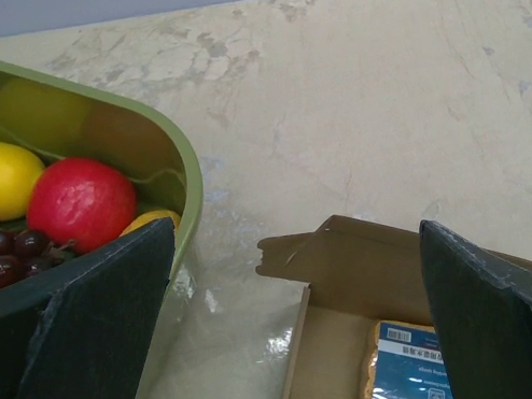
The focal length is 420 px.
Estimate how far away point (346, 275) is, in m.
0.33
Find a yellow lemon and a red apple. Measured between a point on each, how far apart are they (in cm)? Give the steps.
Yellow lemon: pixel (3, 172), depth ≈ 33.4 cm
Red apple: pixel (82, 201), depth ≈ 31.1 cm
Difference across the image ≈ 8.0 cm
Depth difference = 33.4 - 31.1 = 2.3 cm
Total distance = sqrt(difference across the image^2 + depth difference^2) = sqrt(8.0^2 + 2.3^2) = 8.3 cm
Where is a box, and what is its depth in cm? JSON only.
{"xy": [360, 268], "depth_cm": 31.2}
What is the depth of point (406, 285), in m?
0.32
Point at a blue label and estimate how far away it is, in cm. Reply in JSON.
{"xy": [410, 382], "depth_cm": 32.7}
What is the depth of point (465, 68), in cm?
56.6
